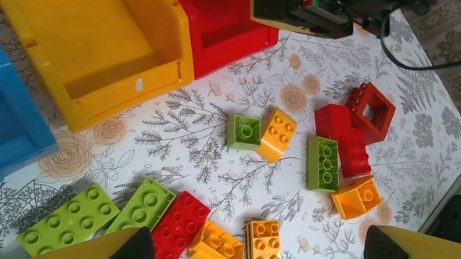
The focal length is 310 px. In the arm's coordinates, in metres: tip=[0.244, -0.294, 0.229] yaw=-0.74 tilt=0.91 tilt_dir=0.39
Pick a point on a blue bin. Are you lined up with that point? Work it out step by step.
Blue bin: pixel (27, 138)
Going straight down, the gripper lands at: (144, 240)
Error right in the picture ≈ -0.093 m
Error up in the picture ≈ 0.065 m
Picture right, in the arm's axes = (cos(yaw), sin(yaw)) = (cos(-0.74), sin(-0.74)) = (0.738, -0.674)
Picture up, in the arm's axes = (-sin(yaw), cos(yaw)) = (0.674, 0.738)
Move = error right × picture right + error up × picture up = -0.093 × (0.738, -0.674) + 0.065 × (0.674, 0.738) = (-0.025, 0.111) m
Target = tip + move = (0.244, -0.294) + (-0.025, 0.111) = (0.219, -0.183) m
Distance to move = √((-0.025)² + 0.111²) = 0.114 m
Lined up (within 0.02 m)? 0.114 ≥ 0.02, so no
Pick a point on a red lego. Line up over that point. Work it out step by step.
Red lego: pixel (180, 224)
Going straight down, the gripper lands at: (144, 240)
Error right in the picture ≈ 0.026 m
Error up in the picture ≈ 0.013 m
Picture right, in the arm's axes = (cos(yaw), sin(yaw)) = (cos(-0.74), sin(-0.74)) = (0.738, -0.674)
Picture up, in the arm's axes = (-sin(yaw), cos(yaw)) = (0.674, 0.738)
Move = error right × picture right + error up × picture up = 0.026 × (0.738, -0.674) + 0.013 × (0.674, 0.738) = (0.028, -0.008) m
Target = tip + move = (0.244, -0.294) + (0.028, -0.008) = (0.272, -0.302) m
Distance to move = √(0.028² + (-0.008)²) = 0.029 m
Lined up before the move (within 0.02 m)? 0.029 ≥ 0.02, so no
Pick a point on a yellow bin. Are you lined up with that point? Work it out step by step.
Yellow bin: pixel (99, 23)
Going straight down, the gripper lands at: (144, 240)
Error right in the picture ≈ -0.066 m
Error up in the picture ≈ 0.205 m
Picture right, in the arm's axes = (cos(yaw), sin(yaw)) = (cos(-0.74), sin(-0.74)) = (0.738, -0.674)
Picture up, in the arm's axes = (-sin(yaw), cos(yaw)) = (0.674, 0.738)
Move = error right × picture right + error up × picture up = -0.066 × (0.738, -0.674) + 0.205 × (0.674, 0.738) = (0.089, 0.196) m
Target = tip + move = (0.244, -0.294) + (0.089, 0.196) = (0.333, -0.098) m
Distance to move = √(0.089² + 0.196²) = 0.215 m
Lined up (within 0.02 m)? 0.215 ≥ 0.02, so no
